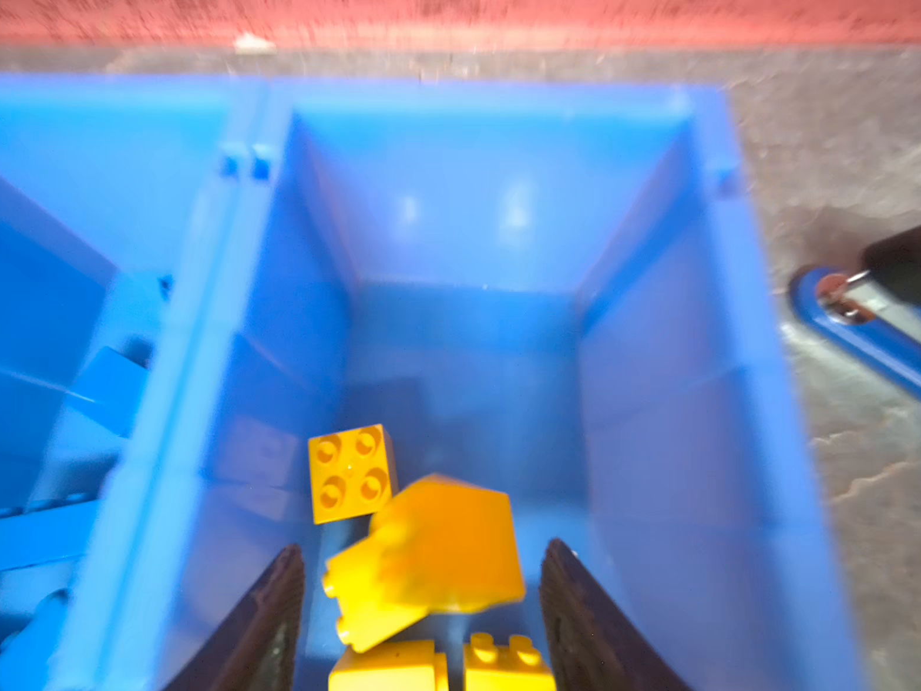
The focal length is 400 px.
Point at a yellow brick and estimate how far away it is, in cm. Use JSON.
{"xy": [399, 671], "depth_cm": 14.4}
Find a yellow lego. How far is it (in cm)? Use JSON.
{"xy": [352, 456], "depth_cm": 16.3}
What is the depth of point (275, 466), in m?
0.14
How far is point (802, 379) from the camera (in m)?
0.21
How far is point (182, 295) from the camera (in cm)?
11.3
